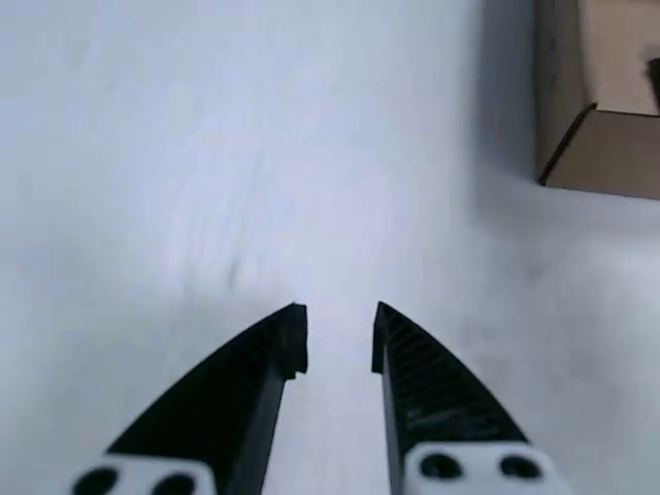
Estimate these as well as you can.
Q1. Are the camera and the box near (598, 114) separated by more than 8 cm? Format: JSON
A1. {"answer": true}

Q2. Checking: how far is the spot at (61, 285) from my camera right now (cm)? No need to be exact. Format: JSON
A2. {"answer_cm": 20}

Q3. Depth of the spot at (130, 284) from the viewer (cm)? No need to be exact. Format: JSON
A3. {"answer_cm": 20}

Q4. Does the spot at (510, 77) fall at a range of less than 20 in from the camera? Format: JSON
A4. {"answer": true}

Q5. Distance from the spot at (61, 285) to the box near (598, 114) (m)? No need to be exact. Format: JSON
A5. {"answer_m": 0.22}

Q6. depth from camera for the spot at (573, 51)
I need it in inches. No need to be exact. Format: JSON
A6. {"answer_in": 7}

